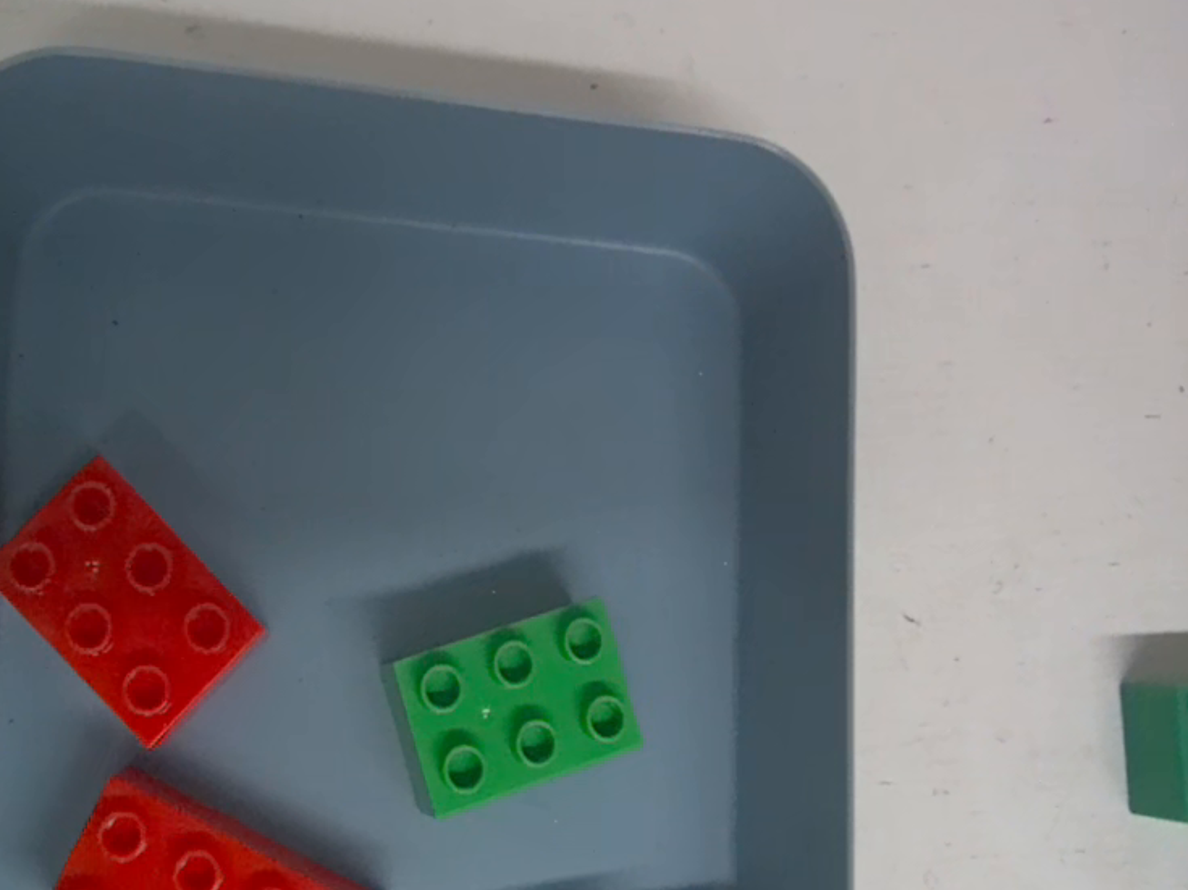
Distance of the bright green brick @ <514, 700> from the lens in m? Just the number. 0.228
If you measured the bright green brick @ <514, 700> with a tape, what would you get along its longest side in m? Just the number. 0.047
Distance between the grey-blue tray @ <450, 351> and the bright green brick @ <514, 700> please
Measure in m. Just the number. 0.079
